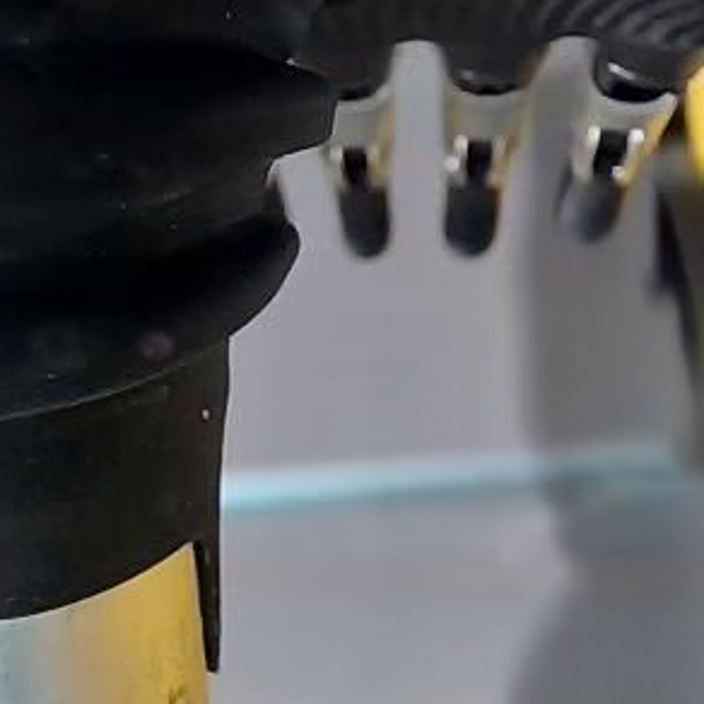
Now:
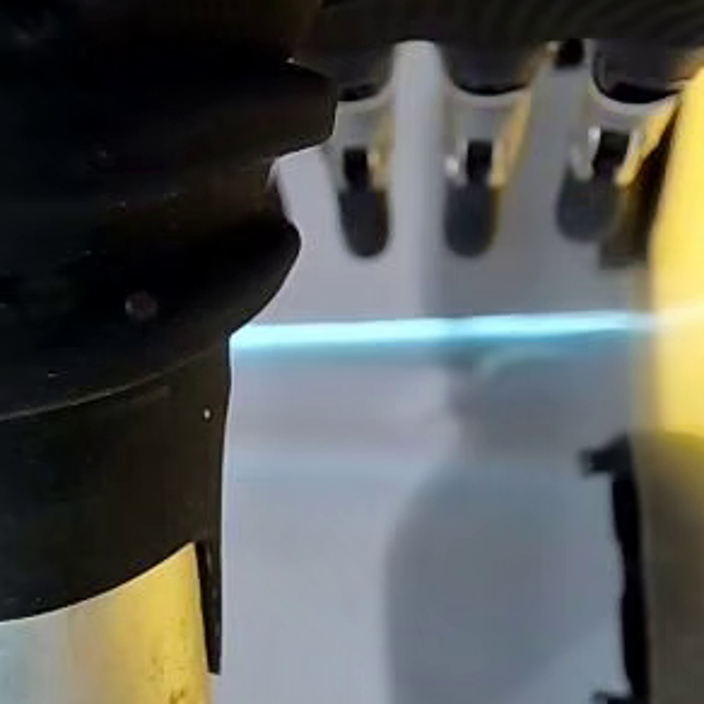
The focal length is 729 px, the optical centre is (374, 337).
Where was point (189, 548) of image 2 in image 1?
on the gripper
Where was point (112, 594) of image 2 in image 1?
on the gripper
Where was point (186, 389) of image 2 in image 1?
on the gripper
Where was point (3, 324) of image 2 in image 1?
on the gripper
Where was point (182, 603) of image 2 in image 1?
on the gripper
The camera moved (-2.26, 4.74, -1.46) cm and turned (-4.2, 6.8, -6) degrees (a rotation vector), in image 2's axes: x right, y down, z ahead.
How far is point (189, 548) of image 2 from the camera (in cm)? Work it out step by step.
Match in image 1: it moves with the camera, so can't triangulate
Depth by eye: about 8.1 cm
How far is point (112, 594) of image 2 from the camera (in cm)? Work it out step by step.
Match in image 1: it moves with the camera, so can't triangulate
Depth by eye: about 7.5 cm
